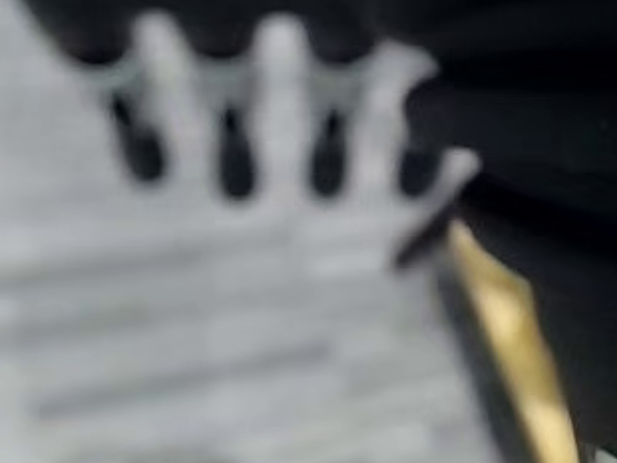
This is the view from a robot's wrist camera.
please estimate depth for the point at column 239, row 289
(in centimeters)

The point at column 239, row 289 sits about 57.2 cm away.

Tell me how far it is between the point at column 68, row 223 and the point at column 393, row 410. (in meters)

0.338 m

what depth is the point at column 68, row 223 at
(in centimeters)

The depth is 55.4 cm.

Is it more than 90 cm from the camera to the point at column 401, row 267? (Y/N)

N.

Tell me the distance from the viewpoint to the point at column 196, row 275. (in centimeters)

Maybe 56.6 cm.

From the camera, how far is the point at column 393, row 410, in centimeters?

Depth: 56.4 cm.

